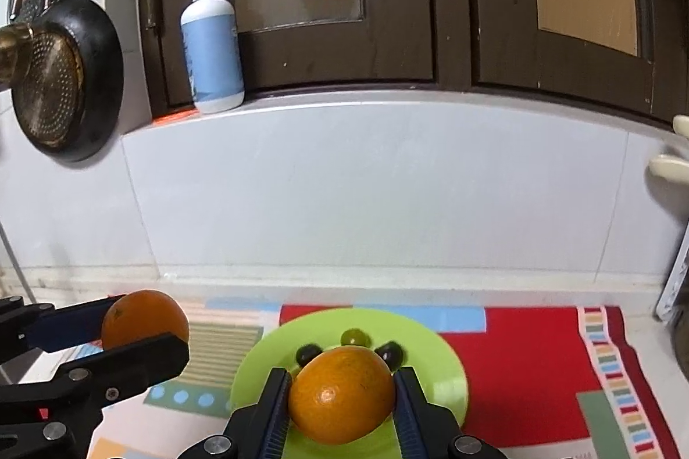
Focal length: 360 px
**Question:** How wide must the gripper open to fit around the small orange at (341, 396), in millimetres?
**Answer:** 32 mm

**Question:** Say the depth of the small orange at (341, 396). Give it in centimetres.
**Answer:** 9.7 cm

